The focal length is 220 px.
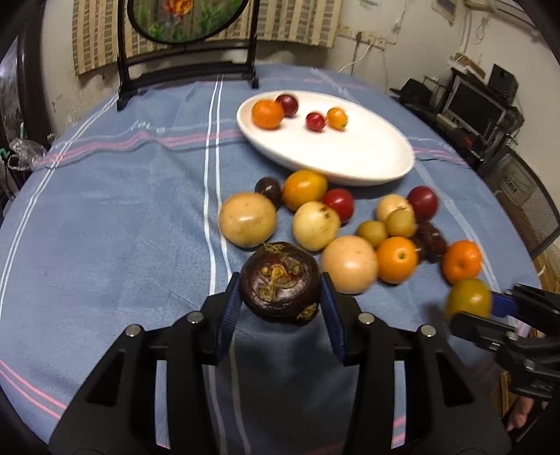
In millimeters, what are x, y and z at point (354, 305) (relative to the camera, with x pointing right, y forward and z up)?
(33, 87, -37)

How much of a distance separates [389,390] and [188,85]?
2.007 ft

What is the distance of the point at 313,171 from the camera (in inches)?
7.53

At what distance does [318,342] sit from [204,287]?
0.287 ft

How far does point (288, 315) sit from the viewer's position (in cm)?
9.9

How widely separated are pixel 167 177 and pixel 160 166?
0.93 inches

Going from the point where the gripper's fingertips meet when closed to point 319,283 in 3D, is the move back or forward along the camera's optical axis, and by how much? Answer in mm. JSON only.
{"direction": "back", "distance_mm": 21}

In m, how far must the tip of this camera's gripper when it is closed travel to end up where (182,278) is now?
0.07

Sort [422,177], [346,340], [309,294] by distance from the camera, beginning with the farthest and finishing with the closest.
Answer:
1. [422,177]
2. [309,294]
3. [346,340]

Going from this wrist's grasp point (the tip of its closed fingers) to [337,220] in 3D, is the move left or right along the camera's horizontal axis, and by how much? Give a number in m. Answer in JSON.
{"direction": "right", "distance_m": 0.044}

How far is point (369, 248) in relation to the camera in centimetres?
14.7

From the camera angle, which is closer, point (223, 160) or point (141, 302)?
point (141, 302)

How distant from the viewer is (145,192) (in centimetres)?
18.7

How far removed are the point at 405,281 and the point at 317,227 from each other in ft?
0.32

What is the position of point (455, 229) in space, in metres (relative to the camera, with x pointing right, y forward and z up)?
(0.225, 0.208, -0.009)

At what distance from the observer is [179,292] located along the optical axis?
13.6cm

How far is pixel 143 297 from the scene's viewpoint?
126 mm

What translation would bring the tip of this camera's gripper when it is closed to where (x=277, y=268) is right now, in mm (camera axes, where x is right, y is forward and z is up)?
(-1, -24, 12)

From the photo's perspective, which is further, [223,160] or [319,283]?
[223,160]

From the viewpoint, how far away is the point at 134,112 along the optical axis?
324 millimetres

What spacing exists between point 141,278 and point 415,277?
0.758 feet

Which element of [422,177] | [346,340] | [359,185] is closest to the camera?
[346,340]

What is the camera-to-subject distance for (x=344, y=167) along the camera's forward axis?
0.813ft

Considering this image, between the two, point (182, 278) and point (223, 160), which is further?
point (223, 160)

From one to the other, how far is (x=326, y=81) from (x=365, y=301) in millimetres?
577

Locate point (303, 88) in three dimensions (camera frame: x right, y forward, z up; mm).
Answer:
(57, 444, 322)

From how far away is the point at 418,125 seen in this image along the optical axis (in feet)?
1.35
